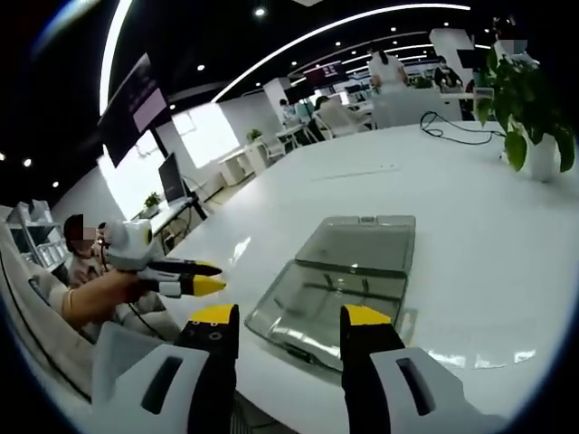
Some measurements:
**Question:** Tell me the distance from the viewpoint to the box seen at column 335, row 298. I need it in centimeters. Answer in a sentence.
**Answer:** As far as I can tell, the box seen at column 335, row 298 is 23.1 cm from the camera.

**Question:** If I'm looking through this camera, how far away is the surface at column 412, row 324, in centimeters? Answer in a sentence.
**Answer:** The surface at column 412, row 324 has a depth from the camera of 12.4 cm.

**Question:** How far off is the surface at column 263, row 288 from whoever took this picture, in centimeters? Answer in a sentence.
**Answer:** The surface at column 263, row 288 sits 30.3 cm from the camera.

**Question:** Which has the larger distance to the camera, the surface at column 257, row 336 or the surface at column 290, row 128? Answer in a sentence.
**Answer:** Comparing how far the surface at column 257, row 336 and the surface at column 290, row 128 are from the camera, the farther is the surface at column 290, row 128.

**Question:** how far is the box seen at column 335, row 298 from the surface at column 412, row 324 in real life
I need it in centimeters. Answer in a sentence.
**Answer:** As the crow flies, the surface at column 412, row 324 to the box seen at column 335, row 298 is 11.8 cm.

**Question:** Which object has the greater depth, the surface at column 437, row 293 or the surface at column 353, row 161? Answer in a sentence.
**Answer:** Of the surface at column 437, row 293 and the surface at column 353, row 161, the one with the larger depth is the surface at column 353, row 161.

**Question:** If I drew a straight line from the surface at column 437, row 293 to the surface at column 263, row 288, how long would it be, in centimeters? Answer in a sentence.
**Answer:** The segment joining the surface at column 437, row 293 and the surface at column 263, row 288 has a length of 25.9 cm.

